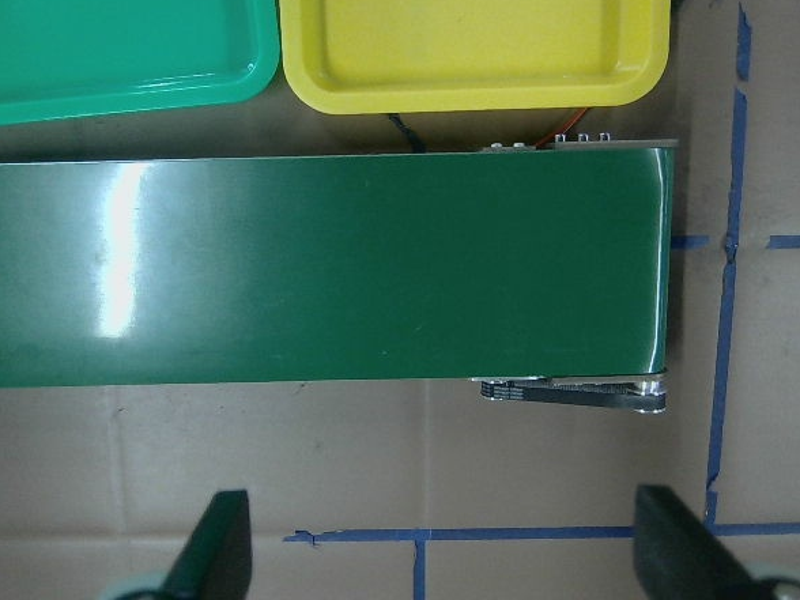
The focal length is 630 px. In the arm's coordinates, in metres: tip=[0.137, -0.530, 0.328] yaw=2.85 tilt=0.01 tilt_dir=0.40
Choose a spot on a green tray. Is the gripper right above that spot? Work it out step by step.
Green tray: at (67, 31)
Where the gripper would land: (414, 322)
Gap right in the picture ≈ -0.247 m
Gap up in the picture ≈ 0.206 m
Picture right, in the arm's axes = (cos(yaw), sin(yaw)) = (cos(2.85), sin(2.85)) = (-0.958, 0.287)
Picture up, in the arm's axes = (-sin(yaw), cos(yaw)) = (-0.287, -0.958)
Move = gap right * picture right + gap up * picture up = -0.247 * (-0.958, 0.287) + 0.206 * (-0.287, -0.958) = (0.178, -0.268) m
Target = tip + move = (0.137, -0.530) + (0.178, -0.268) = (0.315, -0.798) m
Distance to move = sqrt(0.178^2 + (-0.268)^2) = 0.322 m
Lined up (within 0.02 m)? 0.322 >= 0.02, so no
